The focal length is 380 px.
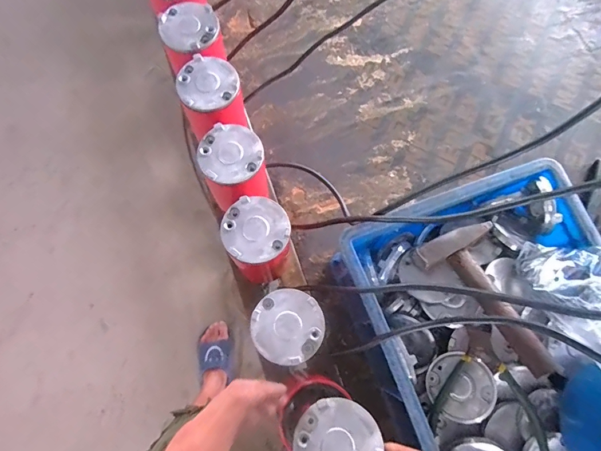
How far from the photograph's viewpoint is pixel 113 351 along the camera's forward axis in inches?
51.87

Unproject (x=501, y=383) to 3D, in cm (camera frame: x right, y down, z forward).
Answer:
(22.9, 18.0, 43.4)

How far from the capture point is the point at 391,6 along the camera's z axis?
72.1 centimetres

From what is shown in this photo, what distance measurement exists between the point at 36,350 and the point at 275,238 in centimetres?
137.1

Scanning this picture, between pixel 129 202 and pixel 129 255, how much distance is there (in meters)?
0.205

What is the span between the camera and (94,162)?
146.4 cm

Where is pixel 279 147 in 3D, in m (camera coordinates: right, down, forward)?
(-0.036, -0.131, 0.642)

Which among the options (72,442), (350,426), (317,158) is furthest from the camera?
(72,442)

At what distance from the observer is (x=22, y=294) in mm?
1367

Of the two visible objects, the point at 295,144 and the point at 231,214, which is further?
the point at 295,144

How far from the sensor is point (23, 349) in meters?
1.352

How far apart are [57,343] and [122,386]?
0.301 m

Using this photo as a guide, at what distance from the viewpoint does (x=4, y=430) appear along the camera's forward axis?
4.325 feet

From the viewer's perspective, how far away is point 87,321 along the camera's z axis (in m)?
1.359

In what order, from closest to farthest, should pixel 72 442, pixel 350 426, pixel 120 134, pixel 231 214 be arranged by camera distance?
pixel 350 426
pixel 231 214
pixel 72 442
pixel 120 134

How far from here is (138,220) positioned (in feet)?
4.817

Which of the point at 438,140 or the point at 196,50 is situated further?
the point at 438,140

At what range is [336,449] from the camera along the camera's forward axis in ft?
1.048

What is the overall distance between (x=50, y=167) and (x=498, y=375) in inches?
64.53

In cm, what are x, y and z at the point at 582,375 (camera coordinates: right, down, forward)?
(29.2, 15.5, 39.4)

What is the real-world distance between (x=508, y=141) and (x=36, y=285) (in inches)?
60.16

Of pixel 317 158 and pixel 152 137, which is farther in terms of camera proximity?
pixel 152 137

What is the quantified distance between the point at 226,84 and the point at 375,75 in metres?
0.326
